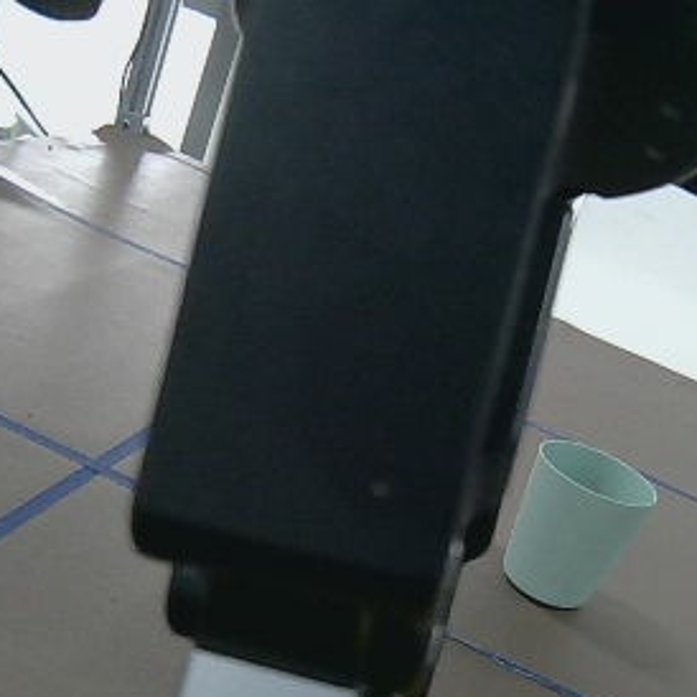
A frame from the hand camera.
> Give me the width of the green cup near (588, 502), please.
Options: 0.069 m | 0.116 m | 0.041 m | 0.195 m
0.069 m
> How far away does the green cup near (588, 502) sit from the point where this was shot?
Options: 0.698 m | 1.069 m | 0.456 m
0.698 m
